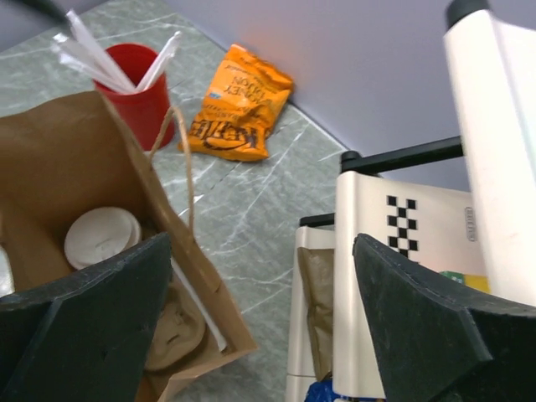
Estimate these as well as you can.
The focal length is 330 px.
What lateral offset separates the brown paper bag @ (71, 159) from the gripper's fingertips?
20.6 centimetres left
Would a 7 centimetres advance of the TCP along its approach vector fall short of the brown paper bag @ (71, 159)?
yes
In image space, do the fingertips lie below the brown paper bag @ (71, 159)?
yes
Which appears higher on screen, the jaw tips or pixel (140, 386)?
the jaw tips
